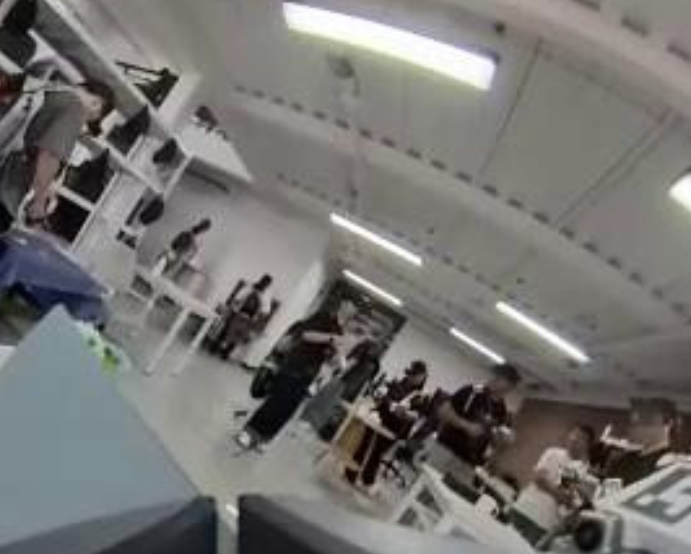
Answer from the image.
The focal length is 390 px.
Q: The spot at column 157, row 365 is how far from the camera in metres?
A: Around 3.24 m.
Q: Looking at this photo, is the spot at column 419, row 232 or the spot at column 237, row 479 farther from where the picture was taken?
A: The spot at column 419, row 232.
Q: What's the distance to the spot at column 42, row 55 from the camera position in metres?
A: Around 1.80 m.
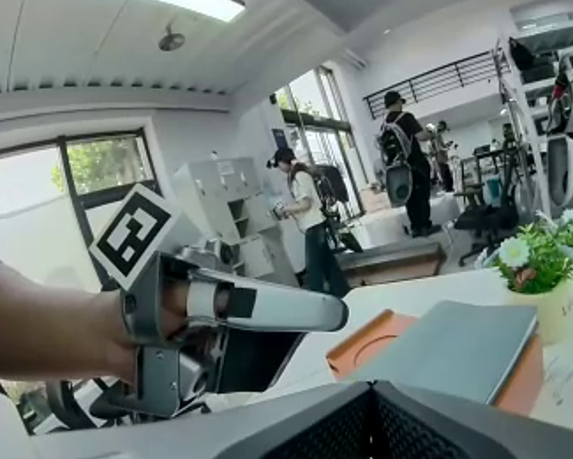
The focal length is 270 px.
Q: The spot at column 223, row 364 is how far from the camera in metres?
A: Around 0.21 m.
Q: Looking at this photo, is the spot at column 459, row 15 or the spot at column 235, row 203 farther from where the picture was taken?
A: The spot at column 459, row 15.
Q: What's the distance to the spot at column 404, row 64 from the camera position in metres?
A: Around 6.13 m.
